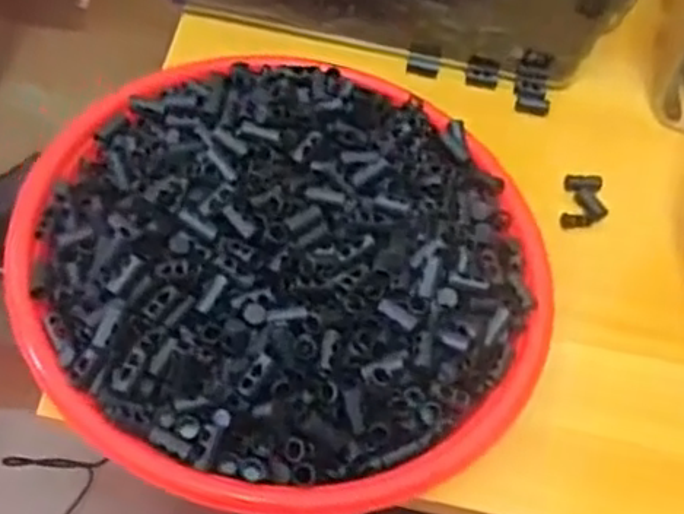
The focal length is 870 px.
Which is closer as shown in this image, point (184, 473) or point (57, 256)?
point (184, 473)

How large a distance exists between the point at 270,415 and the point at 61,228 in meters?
0.128

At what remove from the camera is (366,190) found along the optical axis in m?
0.400

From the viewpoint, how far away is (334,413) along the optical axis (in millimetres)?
350

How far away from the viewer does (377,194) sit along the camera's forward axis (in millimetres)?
398

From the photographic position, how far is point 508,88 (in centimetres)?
51.1

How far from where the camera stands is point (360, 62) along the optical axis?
20.01 inches

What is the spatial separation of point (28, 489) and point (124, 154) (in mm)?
525

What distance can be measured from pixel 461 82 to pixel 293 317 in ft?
0.696

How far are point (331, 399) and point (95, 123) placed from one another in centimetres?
17.9

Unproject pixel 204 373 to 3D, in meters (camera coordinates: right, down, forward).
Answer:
(-0.055, 0.046, 0.342)

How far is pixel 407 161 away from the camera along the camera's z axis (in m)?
0.414

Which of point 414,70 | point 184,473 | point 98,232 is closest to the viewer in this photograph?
point 184,473

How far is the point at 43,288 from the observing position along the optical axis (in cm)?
35.7

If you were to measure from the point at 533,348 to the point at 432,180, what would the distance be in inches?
3.53

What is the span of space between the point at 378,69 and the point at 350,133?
10.5 cm

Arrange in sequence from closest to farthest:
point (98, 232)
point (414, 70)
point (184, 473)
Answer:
point (184, 473)
point (98, 232)
point (414, 70)

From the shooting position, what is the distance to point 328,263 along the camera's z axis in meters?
0.385

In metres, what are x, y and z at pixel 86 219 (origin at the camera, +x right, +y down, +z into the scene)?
(-0.114, -0.017, 0.381)

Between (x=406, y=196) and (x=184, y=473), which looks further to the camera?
(x=406, y=196)

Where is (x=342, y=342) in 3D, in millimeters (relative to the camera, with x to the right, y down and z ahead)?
(-1, 35, 359)

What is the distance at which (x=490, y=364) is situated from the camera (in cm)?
38.1

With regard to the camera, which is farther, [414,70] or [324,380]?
[414,70]
